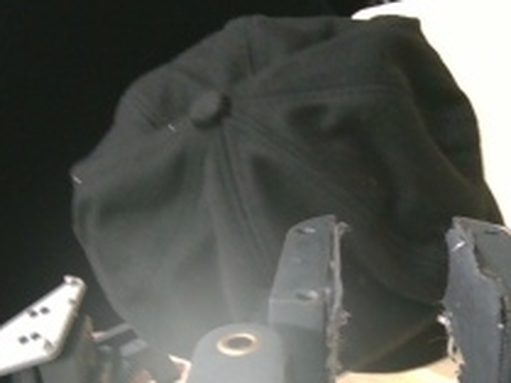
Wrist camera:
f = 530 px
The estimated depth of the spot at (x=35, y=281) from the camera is 1202 millimeters.
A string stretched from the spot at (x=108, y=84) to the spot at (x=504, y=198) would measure 995 millimeters.
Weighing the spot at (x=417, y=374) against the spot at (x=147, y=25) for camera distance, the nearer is the spot at (x=417, y=374).
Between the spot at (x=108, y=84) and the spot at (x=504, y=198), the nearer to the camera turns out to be the spot at (x=504, y=198).
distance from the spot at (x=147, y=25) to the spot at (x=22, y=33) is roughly 249 millimeters
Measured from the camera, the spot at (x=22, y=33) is 1116 millimeters away.
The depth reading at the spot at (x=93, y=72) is 1196 millimeters.
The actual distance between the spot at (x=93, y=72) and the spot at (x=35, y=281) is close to 460 millimeters.
